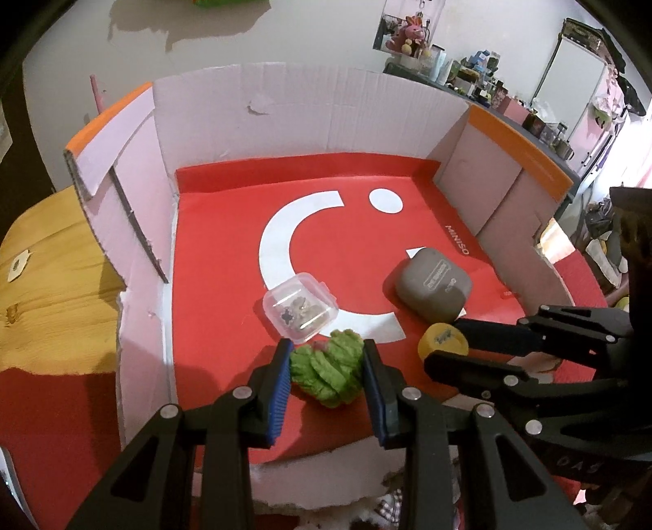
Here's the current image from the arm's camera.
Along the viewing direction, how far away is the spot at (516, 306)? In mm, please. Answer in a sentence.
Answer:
The depth of the spot at (516, 306) is 164 mm.
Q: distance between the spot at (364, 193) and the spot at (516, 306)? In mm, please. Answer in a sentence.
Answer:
The vector from the spot at (364, 193) to the spot at (516, 306) has a length of 169 mm.
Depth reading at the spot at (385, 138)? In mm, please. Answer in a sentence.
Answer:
The picture puts the spot at (385, 138) at a depth of 206 mm.
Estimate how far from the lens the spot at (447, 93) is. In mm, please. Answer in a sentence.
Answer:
In camera coordinates, the spot at (447, 93) has a depth of 173 mm.
